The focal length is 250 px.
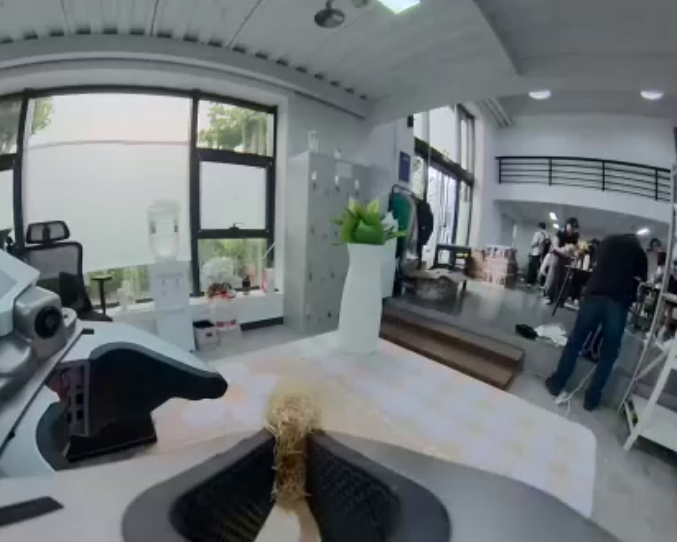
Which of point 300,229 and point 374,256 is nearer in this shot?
point 374,256

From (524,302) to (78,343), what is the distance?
184.30 inches

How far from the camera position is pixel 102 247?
168.5cm

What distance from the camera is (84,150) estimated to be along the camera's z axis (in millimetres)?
1474

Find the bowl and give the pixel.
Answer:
(269, 536)

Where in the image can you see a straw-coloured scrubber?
(292, 440)

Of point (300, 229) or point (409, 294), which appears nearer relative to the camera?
point (300, 229)

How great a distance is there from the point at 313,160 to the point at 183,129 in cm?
134.4

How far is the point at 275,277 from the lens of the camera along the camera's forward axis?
2.815 m

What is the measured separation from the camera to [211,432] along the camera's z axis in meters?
0.249

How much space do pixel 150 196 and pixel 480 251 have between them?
601.3 cm

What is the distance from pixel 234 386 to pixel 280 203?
8.457 ft

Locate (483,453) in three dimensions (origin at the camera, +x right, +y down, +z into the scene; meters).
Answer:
(0.198, 0.225, 0.254)

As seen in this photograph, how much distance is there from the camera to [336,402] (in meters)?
0.346

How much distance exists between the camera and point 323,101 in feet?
8.978

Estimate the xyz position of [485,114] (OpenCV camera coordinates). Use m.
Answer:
(3.655, -3.878, 5.479)

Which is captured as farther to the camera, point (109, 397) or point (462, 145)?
point (462, 145)

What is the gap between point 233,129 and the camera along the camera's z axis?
240.0cm

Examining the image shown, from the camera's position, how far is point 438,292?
3295 millimetres
